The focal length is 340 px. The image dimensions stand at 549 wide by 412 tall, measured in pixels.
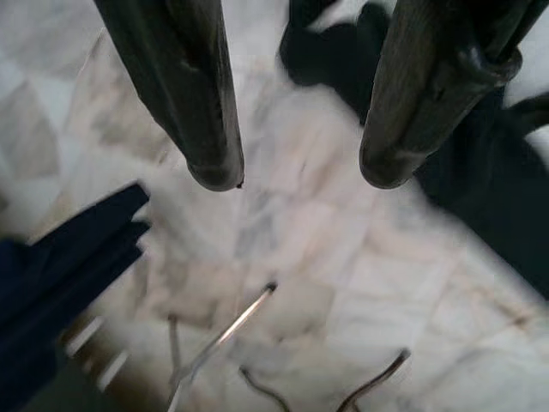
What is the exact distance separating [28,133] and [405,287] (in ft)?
3.973

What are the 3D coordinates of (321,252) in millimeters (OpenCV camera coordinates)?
(132, 116, 973)

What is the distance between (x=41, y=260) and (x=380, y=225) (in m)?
0.745

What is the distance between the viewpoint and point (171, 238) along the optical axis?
108.5 centimetres

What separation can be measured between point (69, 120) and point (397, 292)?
3.492ft

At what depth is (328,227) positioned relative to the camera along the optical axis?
934 millimetres

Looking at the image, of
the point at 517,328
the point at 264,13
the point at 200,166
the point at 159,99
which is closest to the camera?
the point at 159,99

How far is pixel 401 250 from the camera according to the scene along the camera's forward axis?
0.912 metres

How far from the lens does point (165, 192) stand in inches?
39.83

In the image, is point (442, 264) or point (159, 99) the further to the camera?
point (442, 264)

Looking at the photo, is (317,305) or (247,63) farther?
(317,305)

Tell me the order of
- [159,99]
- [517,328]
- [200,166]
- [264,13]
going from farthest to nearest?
[517,328]
[264,13]
[200,166]
[159,99]

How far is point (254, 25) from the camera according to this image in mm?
765

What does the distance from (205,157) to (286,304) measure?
1056 mm

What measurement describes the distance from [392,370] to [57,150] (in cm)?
121.9

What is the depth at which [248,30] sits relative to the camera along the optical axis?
0.773m

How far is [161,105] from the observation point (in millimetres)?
62

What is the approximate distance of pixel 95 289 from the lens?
73.9 centimetres

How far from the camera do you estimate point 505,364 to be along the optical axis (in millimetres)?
988

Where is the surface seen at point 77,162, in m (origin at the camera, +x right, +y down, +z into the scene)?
(-0.605, -0.151, 1.047)

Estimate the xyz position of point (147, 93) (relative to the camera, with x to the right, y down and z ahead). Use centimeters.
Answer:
(-2.3, -2.1, 6.1)

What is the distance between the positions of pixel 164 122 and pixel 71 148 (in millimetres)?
1141

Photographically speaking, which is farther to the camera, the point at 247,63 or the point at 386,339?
the point at 386,339
